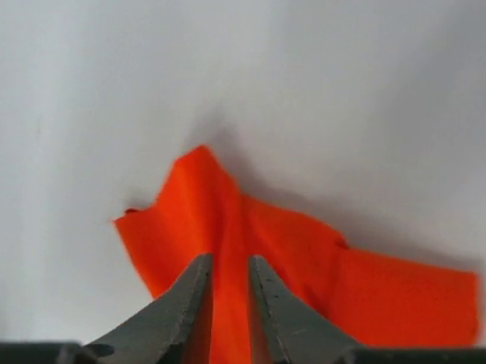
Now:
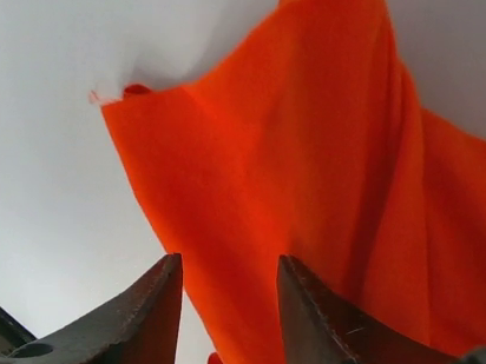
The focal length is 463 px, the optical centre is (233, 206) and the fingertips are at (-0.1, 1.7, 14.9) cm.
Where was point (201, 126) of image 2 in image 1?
[163, 223]
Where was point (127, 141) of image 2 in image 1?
[126, 235]
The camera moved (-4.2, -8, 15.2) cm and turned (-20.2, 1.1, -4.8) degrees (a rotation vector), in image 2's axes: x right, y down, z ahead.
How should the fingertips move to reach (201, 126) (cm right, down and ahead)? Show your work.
Same point in image 1: (163, 223)
Lens distortion: small
Corrected for the turn = (163, 223) rotated by (20.2, -1.1, 4.8) degrees = (156, 48)
Parallax in y = 48 - 126 = -78 px
Pixels from centre = 48 - 206 = -158 px
Depth = (focal length * move down - pixels from centre * move ahead) / parallax = (463 * (-8) - (-158) * 15.2) / (-78) = (-3704 - (-2401.6)) / (-78) = -1302.4 / (-78) = 16.7 cm
Right of the camera = (x - centre x) * depth / focal length = (201 - 233) * 16.7 / 463 = -1.2 cm
Down from the camera = (y - centre y) * depth / focal length = (126 - 206) * 16.7 / 463 = -2.9 cm
Offset = (right, down, depth) - fingertips = (-1.2, -2.9, 16.7) - (-0.1, 1.7, 14.9) = (-1.1, -4.6, 1.8) cm
Between the fingers? no
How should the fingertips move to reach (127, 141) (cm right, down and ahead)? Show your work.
Same point in image 1: (126, 235)
Lens distortion: small
Corrected for the turn = (126, 235) rotated by (20.2, -1.1, 4.8) degrees = (116, 58)
Parallax in y = 58 - 141 = -83 px
Pixels from centre = 58 - 206 = -148 px
Depth = (focal length * move down - pixels from centre * move ahead) / parallax = (463 * (-8) - (-148) * 15.2) / (-83) = (-3704 - (-2249.6)) / (-83) = -1454.4 / (-83) = 17.5 cm
Right of the camera = (x - centre x) * depth / focal length = (127 - 233) * 17.5 / 463 = -4.0 cm
Down from the camera = (y - centre y) * depth / focal length = (141 - 206) * 17.5 / 463 = -2.5 cm
Offset = (right, down, depth) - fingertips = (-4.0, -2.5, 17.5) - (-0.1, 1.7, 14.9) = (-3.9, -4.2, 2.6) cm
Between the fingers? no
